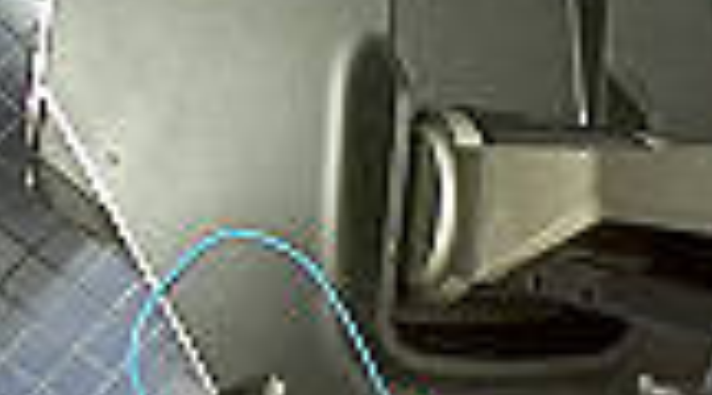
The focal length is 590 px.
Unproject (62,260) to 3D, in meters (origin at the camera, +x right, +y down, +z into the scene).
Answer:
(-0.314, 0.067, 0.634)

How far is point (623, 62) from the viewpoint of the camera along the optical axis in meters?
0.470

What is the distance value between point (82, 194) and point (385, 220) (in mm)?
195

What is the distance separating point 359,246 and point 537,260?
4.93 inches

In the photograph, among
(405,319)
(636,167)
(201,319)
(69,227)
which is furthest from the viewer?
(69,227)

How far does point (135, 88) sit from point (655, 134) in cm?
38.5

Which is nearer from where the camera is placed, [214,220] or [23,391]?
[214,220]

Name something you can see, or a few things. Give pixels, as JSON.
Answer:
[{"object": "thin blue cable", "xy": [247, 233]}]

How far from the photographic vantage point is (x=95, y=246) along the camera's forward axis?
642mm

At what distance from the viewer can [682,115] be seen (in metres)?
0.488

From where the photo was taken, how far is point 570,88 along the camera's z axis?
48.5 cm

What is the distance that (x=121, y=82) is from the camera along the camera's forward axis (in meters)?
0.360

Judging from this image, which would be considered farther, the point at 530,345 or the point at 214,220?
the point at 530,345

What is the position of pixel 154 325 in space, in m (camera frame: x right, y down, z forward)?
(-0.225, 0.143, 0.666)

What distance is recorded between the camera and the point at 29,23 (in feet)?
1.976

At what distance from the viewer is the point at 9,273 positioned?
0.621 meters

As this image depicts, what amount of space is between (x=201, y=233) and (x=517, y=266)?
0.627 ft

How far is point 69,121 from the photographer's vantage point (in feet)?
1.145
